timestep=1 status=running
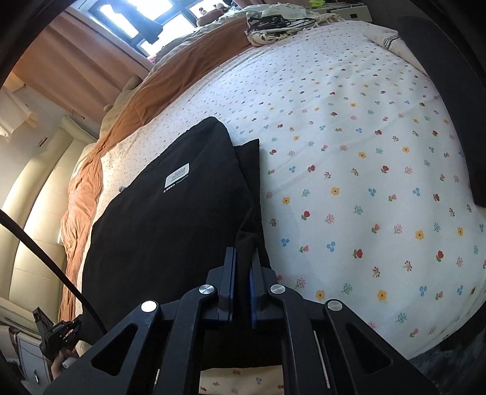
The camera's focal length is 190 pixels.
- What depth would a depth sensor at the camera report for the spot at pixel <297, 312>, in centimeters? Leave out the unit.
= 6.2
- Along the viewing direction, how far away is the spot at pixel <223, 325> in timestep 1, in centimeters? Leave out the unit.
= 6.6
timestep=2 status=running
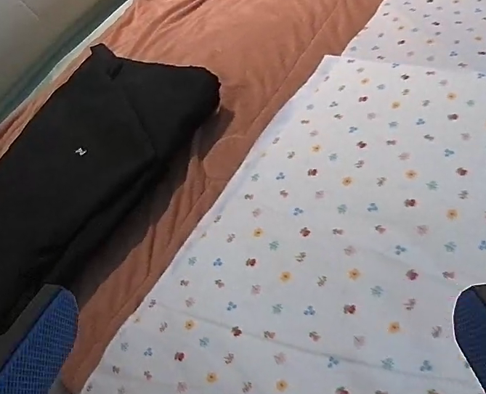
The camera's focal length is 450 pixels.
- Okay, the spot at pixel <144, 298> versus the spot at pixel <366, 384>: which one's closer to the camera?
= spot at pixel <366, 384>
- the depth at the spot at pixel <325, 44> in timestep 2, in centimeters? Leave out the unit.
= 51.4
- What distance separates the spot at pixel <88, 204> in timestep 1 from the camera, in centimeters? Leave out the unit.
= 84.6
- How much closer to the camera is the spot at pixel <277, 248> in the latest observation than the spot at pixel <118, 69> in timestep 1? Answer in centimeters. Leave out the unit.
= 67.9
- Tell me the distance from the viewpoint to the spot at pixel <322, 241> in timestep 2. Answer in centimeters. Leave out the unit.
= 35.9
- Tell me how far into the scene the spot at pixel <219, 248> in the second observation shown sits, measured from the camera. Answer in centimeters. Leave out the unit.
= 39.6
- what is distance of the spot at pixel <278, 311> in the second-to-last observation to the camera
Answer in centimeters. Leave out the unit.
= 6.8
